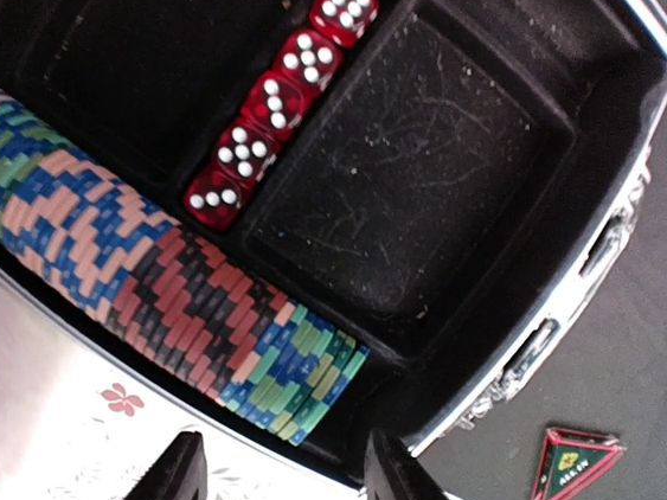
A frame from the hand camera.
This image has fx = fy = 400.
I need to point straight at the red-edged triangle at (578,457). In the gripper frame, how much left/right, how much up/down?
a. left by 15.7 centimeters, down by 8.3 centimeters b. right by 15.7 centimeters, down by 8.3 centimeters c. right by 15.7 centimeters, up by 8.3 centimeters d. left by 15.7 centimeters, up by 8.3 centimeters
b. right by 15.7 centimeters, down by 8.3 centimeters
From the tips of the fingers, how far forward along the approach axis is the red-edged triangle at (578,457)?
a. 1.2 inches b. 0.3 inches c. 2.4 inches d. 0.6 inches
a. 1.2 inches
